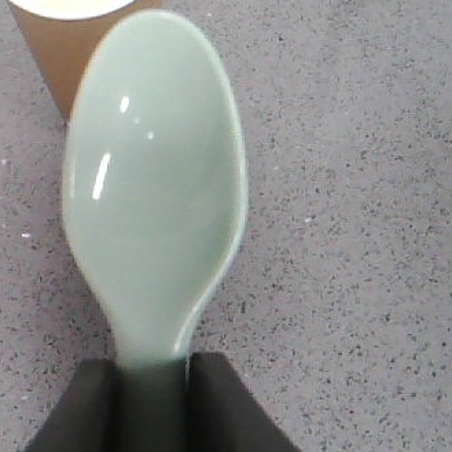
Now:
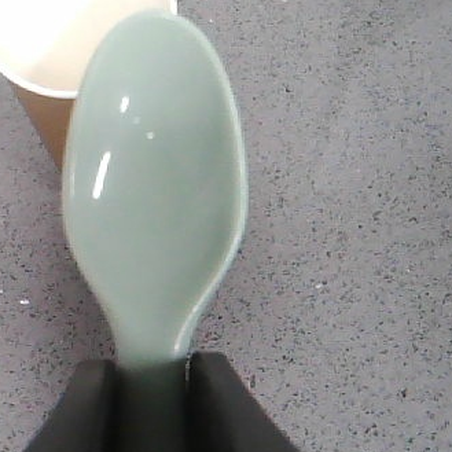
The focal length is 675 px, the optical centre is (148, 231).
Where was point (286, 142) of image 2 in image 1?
[278, 87]
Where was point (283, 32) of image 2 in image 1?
out of view
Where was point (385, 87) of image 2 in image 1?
[374, 35]
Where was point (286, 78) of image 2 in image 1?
[279, 28]
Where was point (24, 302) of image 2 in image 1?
[25, 236]
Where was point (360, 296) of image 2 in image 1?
[346, 228]
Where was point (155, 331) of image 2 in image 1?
moved
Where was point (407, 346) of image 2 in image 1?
[390, 274]
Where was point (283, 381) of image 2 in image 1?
[272, 306]
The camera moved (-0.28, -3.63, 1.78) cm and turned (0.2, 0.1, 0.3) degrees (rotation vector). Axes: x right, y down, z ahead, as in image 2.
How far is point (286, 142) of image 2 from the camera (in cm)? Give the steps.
Same point in image 1: (278, 87)
Lens distortion: small
Without the rotation = (278, 87) rotated by (-0.2, -0.1, -0.3) degrees = (276, 89)
Parallax in y = 89 − 142 = -53 px
Pixels from centre = 89 − 231 = -142 px
Depth = (focal length × move down − pixels from centre × move ahead) ÷ parallax = (675 × (-3.63) − (-142) × 1.78) ÷ (-53) = (-2450.25 − (-252.76)) ÷ (-53) = -2197.49 ÷ (-53) = 41.5 cm
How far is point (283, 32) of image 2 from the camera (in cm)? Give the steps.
Same point in image 1: out of view, so can't triangulate
Depth by eye ≈ 45.5 cm
